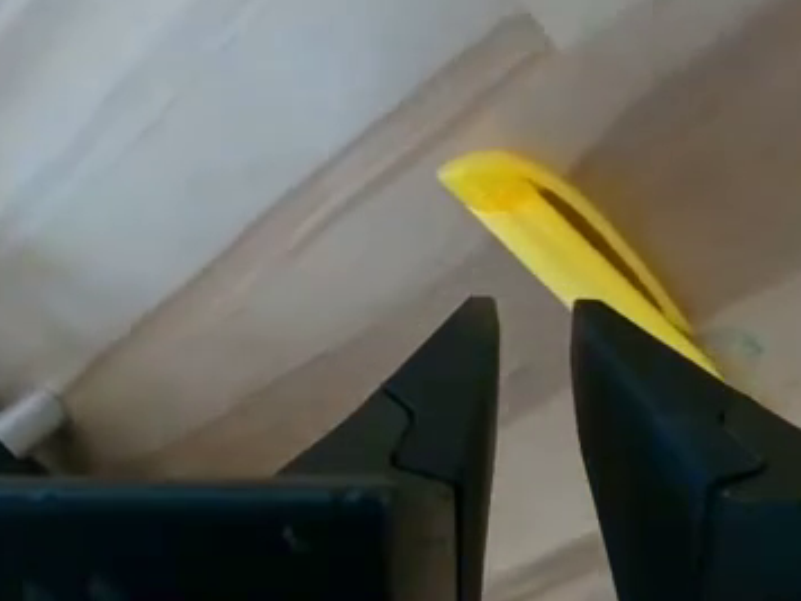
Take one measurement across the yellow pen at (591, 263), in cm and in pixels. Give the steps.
Physical size ≈ 1.6 cm
Endpoints: (557, 298), (619, 236)
Apparent size = √((619 - 557)² + (298 - 236)²) = 88 px
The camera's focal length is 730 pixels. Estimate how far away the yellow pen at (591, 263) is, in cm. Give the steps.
Distance from the camera = focal length × physical size / apparent size = 730 × 1.6 / 88 = 13.3 cm
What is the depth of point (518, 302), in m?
0.14
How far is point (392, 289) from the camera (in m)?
0.15
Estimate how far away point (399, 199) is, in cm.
14.1
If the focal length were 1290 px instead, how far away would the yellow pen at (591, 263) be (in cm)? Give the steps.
Distance from the camera = focal length × physical size / apparent size = 1290 × 1.6 / 88 = 23.5 cm
